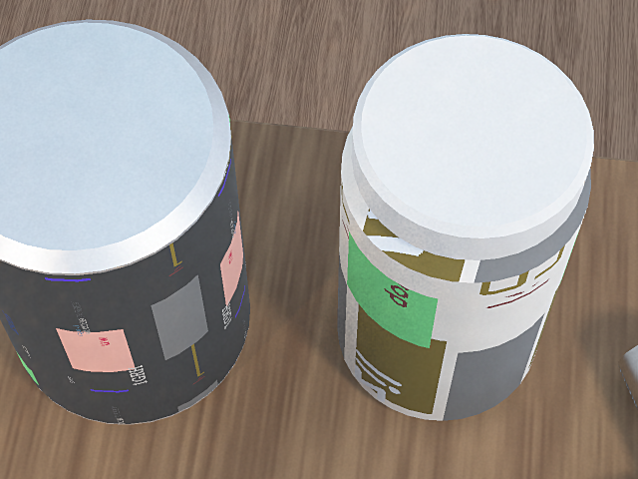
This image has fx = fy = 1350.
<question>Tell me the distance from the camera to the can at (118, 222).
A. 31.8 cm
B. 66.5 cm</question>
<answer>A</answer>
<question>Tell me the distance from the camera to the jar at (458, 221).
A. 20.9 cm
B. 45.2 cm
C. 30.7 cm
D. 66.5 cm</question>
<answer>C</answer>
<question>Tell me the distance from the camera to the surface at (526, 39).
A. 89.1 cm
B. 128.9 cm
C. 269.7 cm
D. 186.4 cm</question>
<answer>B</answer>
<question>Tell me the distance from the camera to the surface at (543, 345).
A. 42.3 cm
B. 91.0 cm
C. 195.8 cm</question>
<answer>A</answer>
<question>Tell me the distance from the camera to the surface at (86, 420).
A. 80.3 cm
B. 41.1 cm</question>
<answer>B</answer>
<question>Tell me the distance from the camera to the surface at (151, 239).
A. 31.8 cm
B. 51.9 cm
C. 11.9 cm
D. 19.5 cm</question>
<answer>A</answer>
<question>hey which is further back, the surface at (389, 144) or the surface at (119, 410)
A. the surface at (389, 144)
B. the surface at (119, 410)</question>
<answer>B</answer>
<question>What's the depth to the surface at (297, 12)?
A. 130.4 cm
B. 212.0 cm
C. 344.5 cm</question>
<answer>A</answer>
